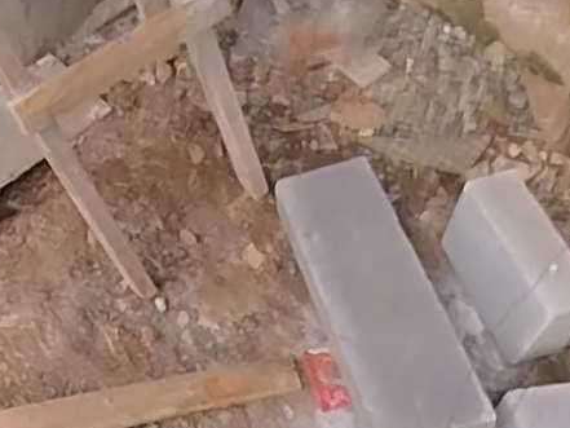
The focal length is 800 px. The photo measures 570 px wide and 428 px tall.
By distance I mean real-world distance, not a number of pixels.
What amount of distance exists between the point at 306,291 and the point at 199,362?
0.877 ft

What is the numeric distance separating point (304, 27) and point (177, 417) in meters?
1.217

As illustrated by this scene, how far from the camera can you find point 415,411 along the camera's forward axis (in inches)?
55.39

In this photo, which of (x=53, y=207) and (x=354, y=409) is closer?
(x=354, y=409)

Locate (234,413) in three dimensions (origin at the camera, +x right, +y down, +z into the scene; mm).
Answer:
(-97, 374, 1479)

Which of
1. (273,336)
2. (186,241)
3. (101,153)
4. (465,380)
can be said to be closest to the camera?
(465,380)

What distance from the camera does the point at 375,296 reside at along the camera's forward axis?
148.7 centimetres

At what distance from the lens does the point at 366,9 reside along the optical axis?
2086 mm

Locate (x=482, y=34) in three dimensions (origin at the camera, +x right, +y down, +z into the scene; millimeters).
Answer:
(489, -450, 2117)

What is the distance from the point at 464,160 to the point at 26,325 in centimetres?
105.4

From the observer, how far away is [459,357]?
1.421m

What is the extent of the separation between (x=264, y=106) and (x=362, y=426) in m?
0.929

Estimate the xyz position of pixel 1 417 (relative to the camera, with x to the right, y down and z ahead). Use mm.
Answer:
(-524, 376, 1411)

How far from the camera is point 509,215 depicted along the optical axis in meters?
1.558

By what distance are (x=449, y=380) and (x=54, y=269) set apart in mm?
832

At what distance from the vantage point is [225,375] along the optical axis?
1524mm

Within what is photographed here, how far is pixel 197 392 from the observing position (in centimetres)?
149.2

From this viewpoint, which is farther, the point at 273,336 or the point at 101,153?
the point at 101,153

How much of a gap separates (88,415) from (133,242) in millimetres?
441

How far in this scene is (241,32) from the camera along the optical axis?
231.6cm

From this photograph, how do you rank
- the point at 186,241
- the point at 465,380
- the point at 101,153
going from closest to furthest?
the point at 465,380
the point at 186,241
the point at 101,153

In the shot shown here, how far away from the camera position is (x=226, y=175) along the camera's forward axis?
1877 millimetres

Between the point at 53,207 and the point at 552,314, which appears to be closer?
the point at 552,314
